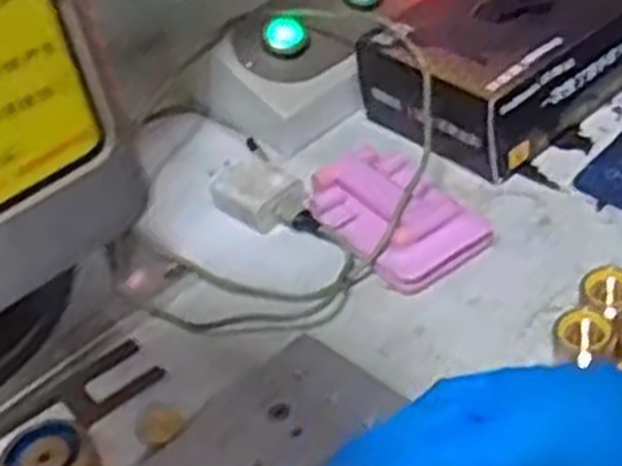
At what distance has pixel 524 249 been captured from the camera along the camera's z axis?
563mm

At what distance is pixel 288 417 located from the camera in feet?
1.625

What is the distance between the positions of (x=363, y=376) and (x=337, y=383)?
0.014 meters

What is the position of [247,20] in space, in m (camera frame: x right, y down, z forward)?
(-0.042, -0.142, 0.675)

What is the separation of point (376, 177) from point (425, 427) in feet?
0.837

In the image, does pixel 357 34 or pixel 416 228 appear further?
pixel 357 34

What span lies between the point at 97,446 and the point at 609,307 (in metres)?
0.258

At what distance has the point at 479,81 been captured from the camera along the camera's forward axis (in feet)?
1.904

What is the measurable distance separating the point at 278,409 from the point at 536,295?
0.152 m

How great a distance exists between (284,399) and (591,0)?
330mm

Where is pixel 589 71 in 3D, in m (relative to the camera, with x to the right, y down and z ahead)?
(0.176, -0.102, 0.618)

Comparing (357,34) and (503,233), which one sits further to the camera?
(357,34)

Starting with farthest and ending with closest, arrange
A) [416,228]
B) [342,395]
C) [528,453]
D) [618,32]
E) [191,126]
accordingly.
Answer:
[191,126]
[618,32]
[416,228]
[342,395]
[528,453]

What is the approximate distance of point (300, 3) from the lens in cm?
71.2

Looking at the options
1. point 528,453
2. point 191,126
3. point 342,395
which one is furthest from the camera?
point 191,126

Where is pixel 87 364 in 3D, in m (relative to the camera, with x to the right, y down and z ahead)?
(-0.114, 0.068, 0.557)

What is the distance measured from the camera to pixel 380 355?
0.521m

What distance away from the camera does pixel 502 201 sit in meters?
0.589

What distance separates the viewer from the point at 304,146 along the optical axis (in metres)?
0.682

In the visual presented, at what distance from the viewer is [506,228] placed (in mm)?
573

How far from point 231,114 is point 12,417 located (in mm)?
246

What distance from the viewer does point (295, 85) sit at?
656 millimetres

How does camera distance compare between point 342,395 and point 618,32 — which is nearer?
point 342,395
